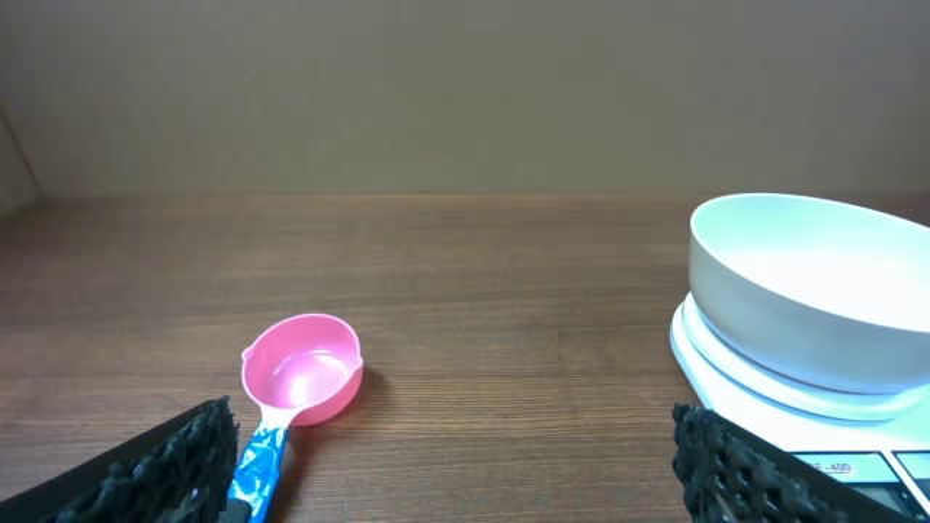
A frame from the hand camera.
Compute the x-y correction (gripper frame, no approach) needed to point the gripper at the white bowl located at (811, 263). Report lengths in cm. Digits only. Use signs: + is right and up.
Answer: 26.4, -8.5
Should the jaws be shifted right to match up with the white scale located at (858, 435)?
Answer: Yep.
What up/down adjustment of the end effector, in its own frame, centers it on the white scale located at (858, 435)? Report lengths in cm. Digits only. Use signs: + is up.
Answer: -13.3
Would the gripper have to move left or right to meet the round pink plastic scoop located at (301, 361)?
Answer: left
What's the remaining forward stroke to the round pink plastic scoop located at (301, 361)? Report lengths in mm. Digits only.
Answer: 196
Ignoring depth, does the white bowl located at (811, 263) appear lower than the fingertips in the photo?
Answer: Nope.
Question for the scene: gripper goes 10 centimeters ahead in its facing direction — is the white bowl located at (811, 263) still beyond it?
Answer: Yep.
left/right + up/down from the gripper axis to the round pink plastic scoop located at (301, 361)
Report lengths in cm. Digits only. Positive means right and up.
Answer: -11.6, -13.6
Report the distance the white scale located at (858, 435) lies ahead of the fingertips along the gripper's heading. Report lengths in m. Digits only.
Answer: 0.126
